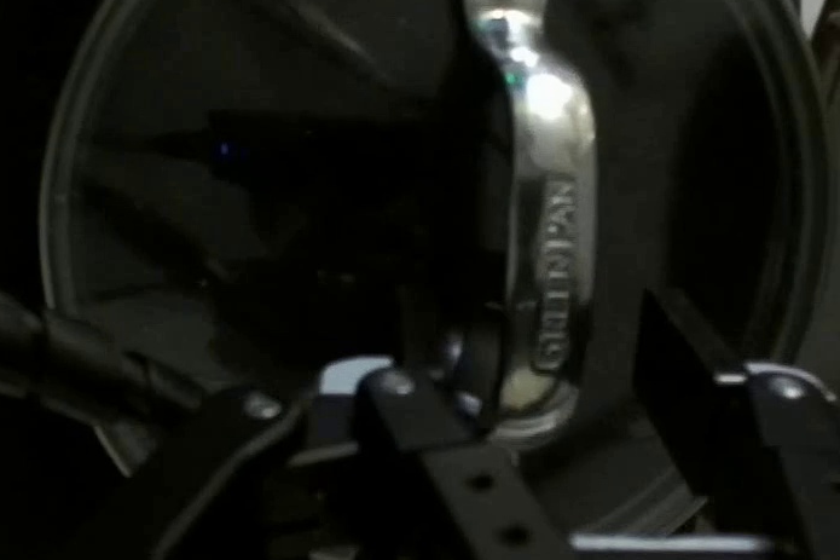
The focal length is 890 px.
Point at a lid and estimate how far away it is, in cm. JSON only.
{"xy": [276, 179], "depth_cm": 19.2}
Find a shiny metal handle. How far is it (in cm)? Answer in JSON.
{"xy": [550, 255], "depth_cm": 15.9}
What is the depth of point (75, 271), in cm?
18.5
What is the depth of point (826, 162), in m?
0.206
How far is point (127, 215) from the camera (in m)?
0.187
